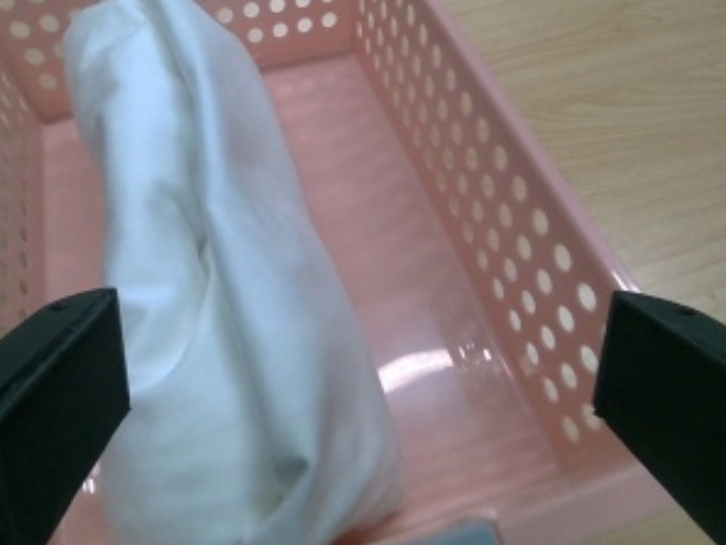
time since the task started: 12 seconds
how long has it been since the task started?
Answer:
it's been 12 seconds since the task started.
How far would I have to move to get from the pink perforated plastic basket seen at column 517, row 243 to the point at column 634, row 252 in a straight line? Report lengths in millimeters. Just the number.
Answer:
97
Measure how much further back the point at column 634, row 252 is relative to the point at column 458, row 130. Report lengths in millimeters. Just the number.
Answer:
38
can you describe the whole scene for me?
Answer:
a pink plastic basket with holes in its sides sits on a light wood-look surface, with a bundled white cloth lying along its left side. two dark gripper fingers show at the left and right edges, and a bit of something bluish peeks in at the bottom.
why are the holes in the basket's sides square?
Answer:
they're not square, the holes in the sides are rounded.
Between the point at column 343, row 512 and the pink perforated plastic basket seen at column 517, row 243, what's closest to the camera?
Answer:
point at column 343, row 512
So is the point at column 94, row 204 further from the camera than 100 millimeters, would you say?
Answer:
yes
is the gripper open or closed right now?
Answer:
it's open
